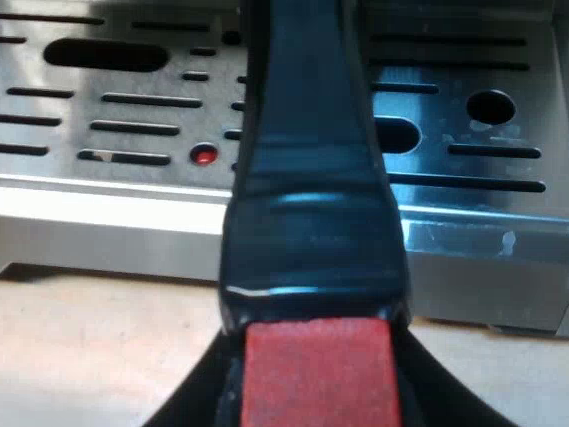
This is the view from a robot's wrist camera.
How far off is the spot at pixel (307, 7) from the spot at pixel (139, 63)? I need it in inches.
7.2 inches
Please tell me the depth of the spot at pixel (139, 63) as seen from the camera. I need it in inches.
11.1 inches
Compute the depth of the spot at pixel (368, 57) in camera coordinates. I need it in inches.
10.5 inches
